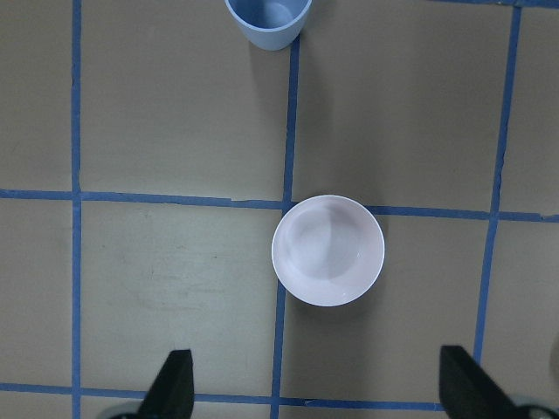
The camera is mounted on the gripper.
Q: Camera view: the pale pink bowl seen at column 327, row 250 left or right of the gripper?
A: right
Q: How much reach is still needed along the approach axis to get level with the pale pink bowl seen at column 327, row 250? Measure in meters. Number only.
A: 0.306
